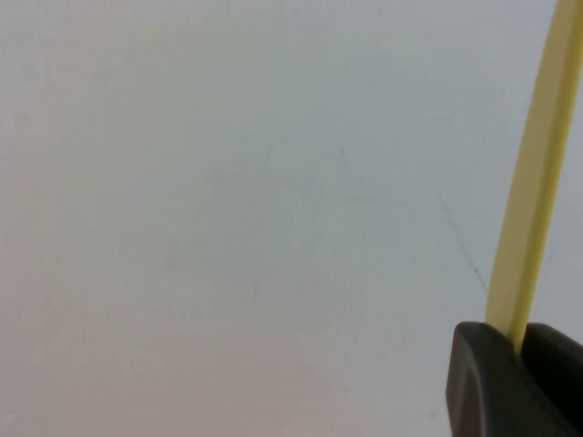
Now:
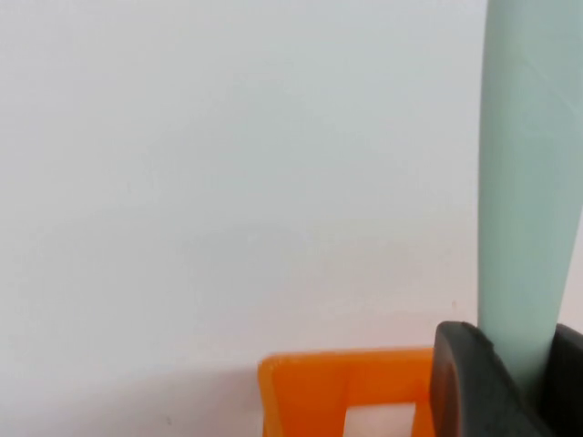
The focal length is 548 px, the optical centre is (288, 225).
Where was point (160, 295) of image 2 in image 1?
out of view
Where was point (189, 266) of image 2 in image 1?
out of view
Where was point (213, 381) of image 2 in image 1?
out of view
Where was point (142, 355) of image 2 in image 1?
out of view
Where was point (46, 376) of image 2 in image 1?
out of view
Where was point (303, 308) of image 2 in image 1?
out of view
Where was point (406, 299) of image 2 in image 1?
out of view
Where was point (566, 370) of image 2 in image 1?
on the gripper
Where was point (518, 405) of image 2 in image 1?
on the gripper
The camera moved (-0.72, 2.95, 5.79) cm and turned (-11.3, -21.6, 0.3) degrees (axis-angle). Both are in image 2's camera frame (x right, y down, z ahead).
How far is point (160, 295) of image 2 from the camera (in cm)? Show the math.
Match in image 1: out of view, so can't triangulate
Depth by eye ≈ 25.3 cm
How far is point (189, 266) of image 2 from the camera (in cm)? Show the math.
Match in image 1: out of view, so can't triangulate
Depth by eye ≈ 25.0 cm
